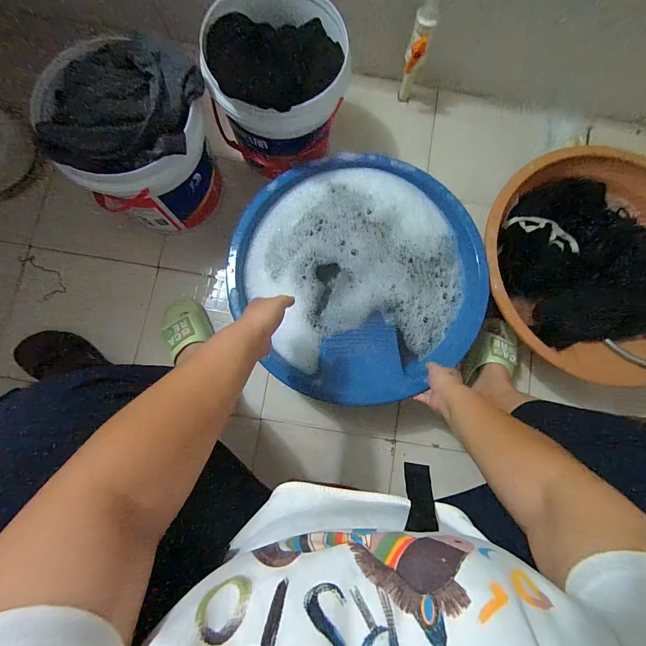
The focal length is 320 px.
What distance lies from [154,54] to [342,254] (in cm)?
44.6

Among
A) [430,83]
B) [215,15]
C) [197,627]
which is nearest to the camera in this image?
[197,627]

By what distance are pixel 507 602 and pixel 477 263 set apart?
0.586 m

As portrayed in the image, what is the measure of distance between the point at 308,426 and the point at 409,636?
22.43 inches

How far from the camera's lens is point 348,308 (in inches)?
25.69

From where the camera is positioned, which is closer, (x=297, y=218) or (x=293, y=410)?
(x=297, y=218)

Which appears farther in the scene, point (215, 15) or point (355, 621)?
point (215, 15)

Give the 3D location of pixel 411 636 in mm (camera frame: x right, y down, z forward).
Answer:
(47, 167, 172)

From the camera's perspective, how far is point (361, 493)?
0.355 metres

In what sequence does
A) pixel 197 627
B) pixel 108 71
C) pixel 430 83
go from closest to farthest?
1. pixel 197 627
2. pixel 108 71
3. pixel 430 83

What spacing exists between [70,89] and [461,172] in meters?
0.807

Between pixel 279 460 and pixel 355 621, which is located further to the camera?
pixel 279 460

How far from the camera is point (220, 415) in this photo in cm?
32.0

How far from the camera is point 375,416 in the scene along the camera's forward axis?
2.463 ft

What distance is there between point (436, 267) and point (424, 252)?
40mm

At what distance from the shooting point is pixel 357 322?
65.0 centimetres

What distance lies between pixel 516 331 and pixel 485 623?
1.829 feet

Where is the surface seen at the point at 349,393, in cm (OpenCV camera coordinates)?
(5.0, 13.4, 61.1)

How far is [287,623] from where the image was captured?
6.80 inches

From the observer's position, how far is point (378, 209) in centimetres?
66.7

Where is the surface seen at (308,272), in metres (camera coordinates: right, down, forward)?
(-0.028, -0.101, 0.656)

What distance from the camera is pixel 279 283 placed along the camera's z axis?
64.1cm

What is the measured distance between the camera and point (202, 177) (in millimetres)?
648
